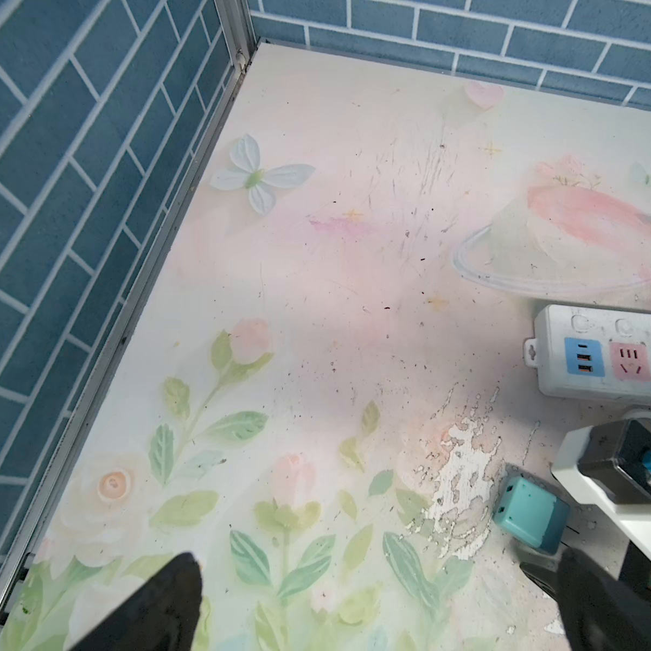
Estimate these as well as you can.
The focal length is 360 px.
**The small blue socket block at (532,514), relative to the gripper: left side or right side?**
right

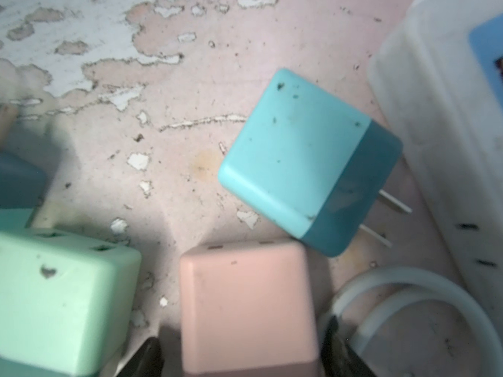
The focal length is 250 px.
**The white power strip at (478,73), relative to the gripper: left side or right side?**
right

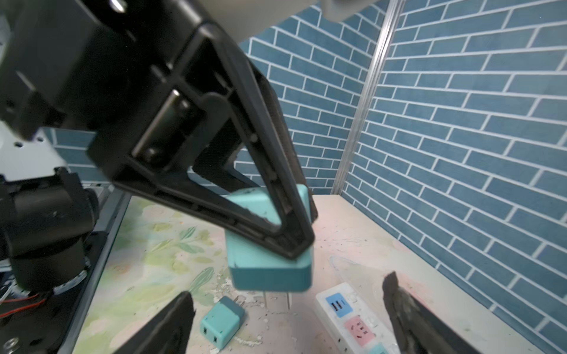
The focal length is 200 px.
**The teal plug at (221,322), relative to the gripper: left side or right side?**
left

